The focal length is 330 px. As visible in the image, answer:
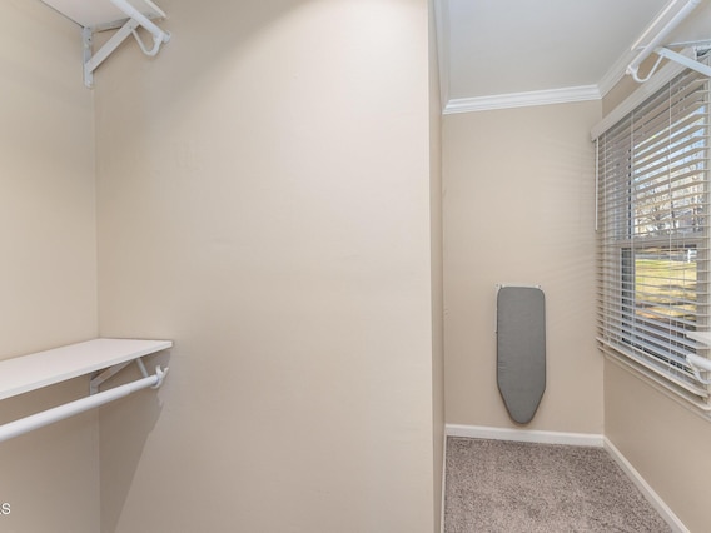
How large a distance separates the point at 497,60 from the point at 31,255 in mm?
2486

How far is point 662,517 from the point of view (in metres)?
1.64

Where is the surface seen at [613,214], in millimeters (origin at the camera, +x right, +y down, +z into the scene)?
(1698, -339, 2115)

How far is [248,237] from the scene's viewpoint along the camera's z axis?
1.30 m

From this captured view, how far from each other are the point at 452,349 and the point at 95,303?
2185 mm

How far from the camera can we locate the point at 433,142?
1325 mm

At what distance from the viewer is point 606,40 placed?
5.92 ft

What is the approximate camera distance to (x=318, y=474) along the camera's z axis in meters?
1.23

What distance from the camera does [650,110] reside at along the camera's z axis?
68.6 inches

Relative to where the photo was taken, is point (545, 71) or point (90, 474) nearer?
point (90, 474)

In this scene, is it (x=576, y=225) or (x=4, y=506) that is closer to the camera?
(x=4, y=506)

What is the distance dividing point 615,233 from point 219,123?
2.39 meters

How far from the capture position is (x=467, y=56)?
1966mm

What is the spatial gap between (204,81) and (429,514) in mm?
1789

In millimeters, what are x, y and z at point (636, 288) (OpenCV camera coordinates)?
(1682, 132, 1921)

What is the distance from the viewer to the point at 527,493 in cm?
186

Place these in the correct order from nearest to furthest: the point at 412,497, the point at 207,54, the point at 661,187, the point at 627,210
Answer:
the point at 412,497, the point at 207,54, the point at 661,187, the point at 627,210

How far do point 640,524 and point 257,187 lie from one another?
7.96 ft

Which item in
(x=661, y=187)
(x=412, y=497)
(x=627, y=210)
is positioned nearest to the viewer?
(x=412, y=497)

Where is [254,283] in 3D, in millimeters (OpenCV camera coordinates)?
(-379, 65, 1292)

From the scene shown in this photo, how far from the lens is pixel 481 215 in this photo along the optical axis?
2.49 meters

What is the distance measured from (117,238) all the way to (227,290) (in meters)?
0.57

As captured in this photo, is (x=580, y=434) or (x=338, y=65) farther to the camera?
(x=580, y=434)
